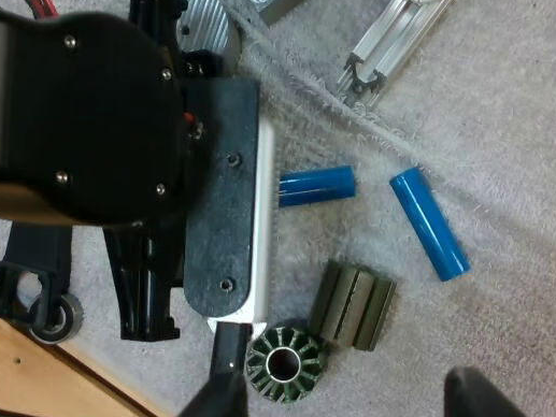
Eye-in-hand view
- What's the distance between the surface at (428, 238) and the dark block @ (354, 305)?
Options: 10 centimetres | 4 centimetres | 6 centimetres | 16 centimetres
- 6 centimetres
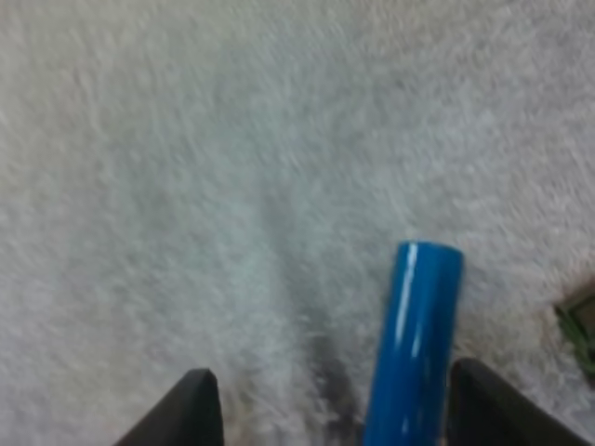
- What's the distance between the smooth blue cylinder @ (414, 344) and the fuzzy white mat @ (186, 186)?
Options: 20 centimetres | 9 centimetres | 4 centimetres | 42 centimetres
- 9 centimetres
